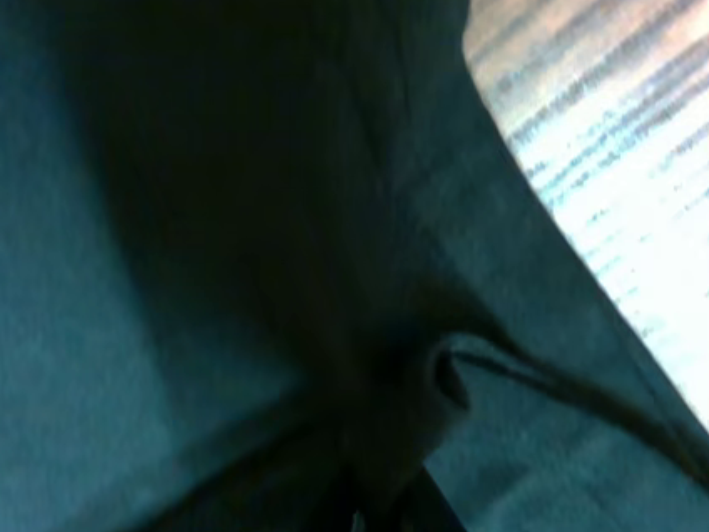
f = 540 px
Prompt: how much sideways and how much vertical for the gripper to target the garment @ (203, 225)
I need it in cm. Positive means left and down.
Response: 2.8, -4.5

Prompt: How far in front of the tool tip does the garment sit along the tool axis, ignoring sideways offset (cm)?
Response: 1.0

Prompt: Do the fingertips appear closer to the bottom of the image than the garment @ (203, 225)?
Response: yes

